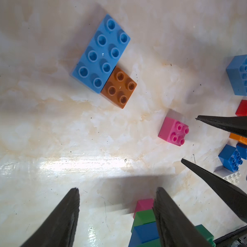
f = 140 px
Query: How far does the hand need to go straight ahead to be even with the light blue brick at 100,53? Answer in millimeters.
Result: About 81mm
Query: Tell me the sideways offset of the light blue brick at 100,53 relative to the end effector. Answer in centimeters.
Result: 1.3cm to the left
